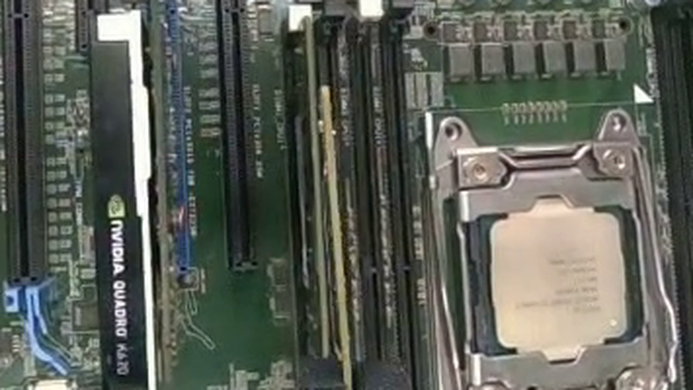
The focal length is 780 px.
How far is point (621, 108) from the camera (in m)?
0.251
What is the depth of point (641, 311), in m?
0.242
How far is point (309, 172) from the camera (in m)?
0.227
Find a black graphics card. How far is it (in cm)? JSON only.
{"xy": [123, 244], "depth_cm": 15.9}
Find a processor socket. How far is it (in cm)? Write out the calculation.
Pixel: (559, 285)
Edges: (428, 274), (664, 271)
Size in the image = sqrt((664 - 428)**2 + (274 - 271)**2) = 236 px
Actual size ~ 7.7 cm
Depth = focal length * actual size / size in the image = 780 * 7.7 / 236 = 25.4 cm
